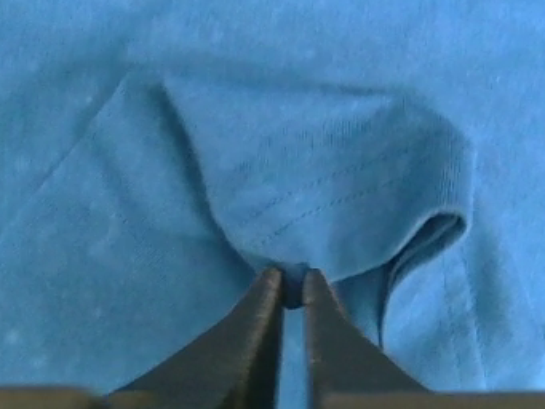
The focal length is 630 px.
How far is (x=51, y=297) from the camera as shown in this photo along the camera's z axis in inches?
6.08

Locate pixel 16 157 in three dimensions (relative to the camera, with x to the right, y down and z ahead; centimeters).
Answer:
(-5.8, -1.1, 14.6)

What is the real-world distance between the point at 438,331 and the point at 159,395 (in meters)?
0.104

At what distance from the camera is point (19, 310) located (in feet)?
0.505

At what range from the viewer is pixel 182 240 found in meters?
0.157

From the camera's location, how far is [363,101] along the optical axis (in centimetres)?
15.5

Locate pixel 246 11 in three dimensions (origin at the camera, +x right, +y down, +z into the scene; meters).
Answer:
(-0.006, -0.045, 0.147)

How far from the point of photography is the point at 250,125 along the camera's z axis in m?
0.151

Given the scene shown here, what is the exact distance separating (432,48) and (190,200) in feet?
0.235

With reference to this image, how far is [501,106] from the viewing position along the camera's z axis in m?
0.163

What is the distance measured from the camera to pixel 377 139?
15.7 centimetres

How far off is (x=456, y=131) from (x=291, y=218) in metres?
0.048

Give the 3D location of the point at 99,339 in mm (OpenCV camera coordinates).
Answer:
(-43, 34, 159)

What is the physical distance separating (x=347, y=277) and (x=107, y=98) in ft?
0.242

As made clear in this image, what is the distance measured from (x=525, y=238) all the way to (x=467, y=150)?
0.036 metres

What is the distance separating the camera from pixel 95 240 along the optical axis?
6.02 inches

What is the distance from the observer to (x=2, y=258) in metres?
0.150
